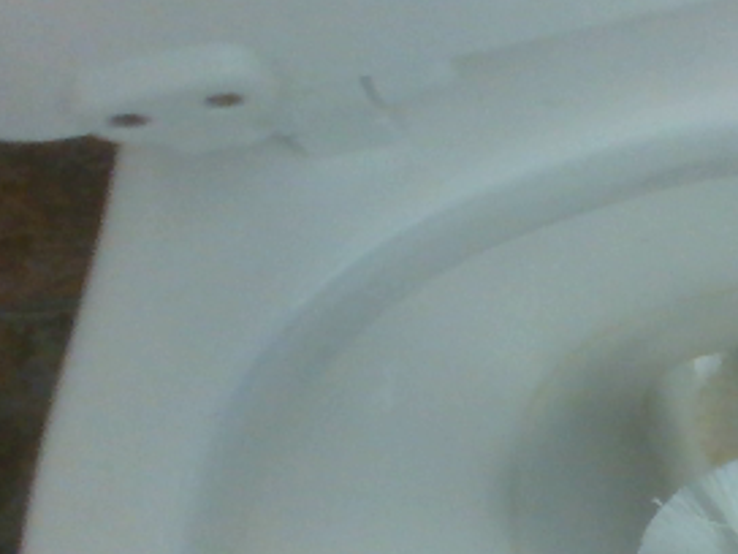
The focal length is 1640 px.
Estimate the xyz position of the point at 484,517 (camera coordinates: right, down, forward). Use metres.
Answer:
(0.035, 0.074, 0.500)

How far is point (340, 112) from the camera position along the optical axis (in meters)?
0.356

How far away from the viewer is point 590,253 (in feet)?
1.507

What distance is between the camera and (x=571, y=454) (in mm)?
537

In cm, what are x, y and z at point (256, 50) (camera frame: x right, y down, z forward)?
(-2.1, -4.3, 32.1)

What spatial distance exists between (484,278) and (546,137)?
3.23 inches

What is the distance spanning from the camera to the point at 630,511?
0.560 metres

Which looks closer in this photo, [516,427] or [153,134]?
[153,134]

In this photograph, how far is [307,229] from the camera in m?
0.379

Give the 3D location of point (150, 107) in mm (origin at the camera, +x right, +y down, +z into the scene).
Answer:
(-42, -33, 328)

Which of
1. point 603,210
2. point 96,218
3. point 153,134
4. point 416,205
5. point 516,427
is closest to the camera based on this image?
point 153,134

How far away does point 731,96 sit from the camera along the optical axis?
1.176 ft

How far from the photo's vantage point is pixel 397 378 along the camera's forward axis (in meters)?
0.446

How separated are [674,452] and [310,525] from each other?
21.1cm

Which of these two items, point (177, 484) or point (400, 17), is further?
point (177, 484)

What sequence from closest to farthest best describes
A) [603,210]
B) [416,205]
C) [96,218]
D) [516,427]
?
1. [416,205]
2. [603,210]
3. [516,427]
4. [96,218]

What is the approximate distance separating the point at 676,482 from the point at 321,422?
0.211m

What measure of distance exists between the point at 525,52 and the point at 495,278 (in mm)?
93

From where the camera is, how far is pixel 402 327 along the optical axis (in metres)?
0.432

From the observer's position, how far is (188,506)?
0.379 m

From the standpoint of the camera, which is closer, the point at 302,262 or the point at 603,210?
the point at 302,262

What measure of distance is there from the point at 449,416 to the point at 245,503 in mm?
93

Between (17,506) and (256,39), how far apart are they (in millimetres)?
558
